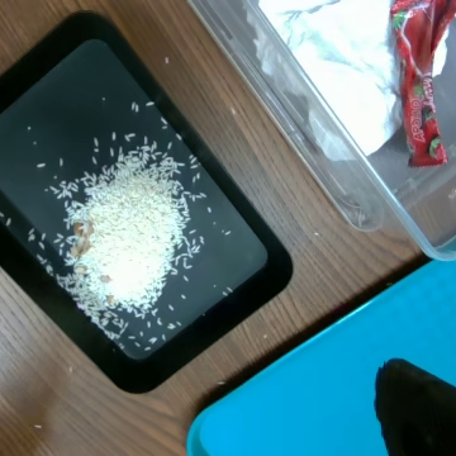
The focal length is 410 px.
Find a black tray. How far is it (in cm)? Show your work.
Location: (58, 101)
Endpoints: (20, 286), (196, 135)
Size in pixels = sqrt((196 - 20)**2 + (286 - 135)**2) = 232 px
Actual size ~ 20.6 cm
Distance from the camera = focal length * actual size / size in pixels = 410 * 20.6 / 232 = 36.4 cm
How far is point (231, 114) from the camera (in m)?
0.355
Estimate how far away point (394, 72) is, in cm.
33.2
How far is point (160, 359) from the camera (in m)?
0.396
